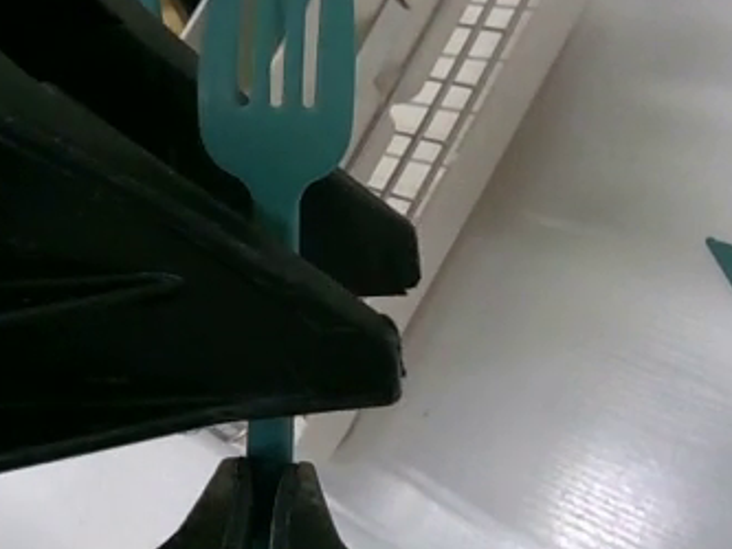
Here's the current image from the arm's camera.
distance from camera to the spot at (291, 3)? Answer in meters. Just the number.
0.130

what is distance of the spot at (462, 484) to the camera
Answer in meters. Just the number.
0.384

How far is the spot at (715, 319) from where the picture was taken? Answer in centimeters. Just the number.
35.8

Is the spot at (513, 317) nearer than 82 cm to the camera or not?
yep

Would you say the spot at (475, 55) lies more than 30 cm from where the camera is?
yep

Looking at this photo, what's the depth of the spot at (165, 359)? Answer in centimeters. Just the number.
12.8

